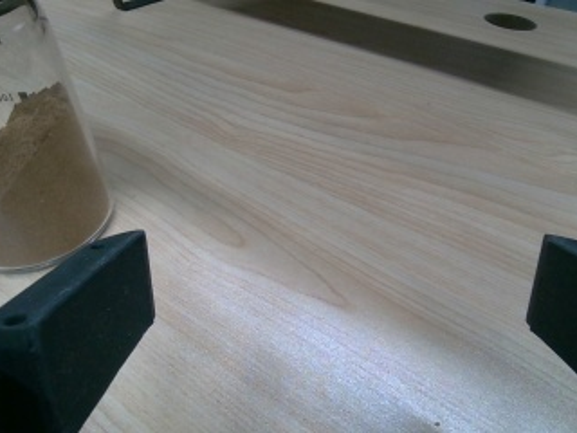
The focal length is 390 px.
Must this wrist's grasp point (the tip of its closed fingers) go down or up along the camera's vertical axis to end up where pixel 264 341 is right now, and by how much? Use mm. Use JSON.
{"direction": "down", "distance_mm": 37}

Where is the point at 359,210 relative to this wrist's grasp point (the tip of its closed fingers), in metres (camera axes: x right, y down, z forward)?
(0.020, -0.009, 0.070)

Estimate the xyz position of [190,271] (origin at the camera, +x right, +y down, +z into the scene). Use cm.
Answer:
(-3.9, 2.2, 15.7)

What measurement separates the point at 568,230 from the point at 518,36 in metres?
0.248

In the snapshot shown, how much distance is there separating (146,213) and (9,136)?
64mm

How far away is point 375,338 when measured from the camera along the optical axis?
0.136 meters

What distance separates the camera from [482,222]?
0.576 feet

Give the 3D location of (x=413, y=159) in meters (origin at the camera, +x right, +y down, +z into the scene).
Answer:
(0.068, -0.031, 0.210)

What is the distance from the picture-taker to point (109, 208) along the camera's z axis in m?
0.176

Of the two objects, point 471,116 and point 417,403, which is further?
point 471,116

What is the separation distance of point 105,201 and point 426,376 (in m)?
0.144

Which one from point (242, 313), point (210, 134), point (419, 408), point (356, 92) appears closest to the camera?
point (419, 408)

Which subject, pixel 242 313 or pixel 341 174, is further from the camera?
pixel 341 174

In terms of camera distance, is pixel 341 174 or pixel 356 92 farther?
pixel 356 92

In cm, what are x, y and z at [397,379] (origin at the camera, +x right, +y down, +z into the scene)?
(3.5, 5.3, 12.5)

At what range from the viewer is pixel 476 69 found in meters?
0.290

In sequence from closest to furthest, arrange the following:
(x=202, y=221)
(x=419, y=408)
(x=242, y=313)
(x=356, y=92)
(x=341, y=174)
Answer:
(x=419, y=408), (x=242, y=313), (x=202, y=221), (x=341, y=174), (x=356, y=92)

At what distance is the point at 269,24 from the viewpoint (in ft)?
1.163

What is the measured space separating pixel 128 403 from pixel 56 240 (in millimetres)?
69

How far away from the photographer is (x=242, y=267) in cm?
15.8

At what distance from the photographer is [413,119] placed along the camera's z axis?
0.238 metres

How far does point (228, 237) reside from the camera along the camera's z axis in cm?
17.0

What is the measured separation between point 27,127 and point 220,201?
81 millimetres

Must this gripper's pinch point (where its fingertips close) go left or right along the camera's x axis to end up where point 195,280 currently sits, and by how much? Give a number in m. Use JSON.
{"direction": "left", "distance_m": 0.049}

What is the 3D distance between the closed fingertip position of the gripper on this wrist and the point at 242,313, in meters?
0.052

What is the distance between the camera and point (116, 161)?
20.9 centimetres

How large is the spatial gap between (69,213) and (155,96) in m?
0.131
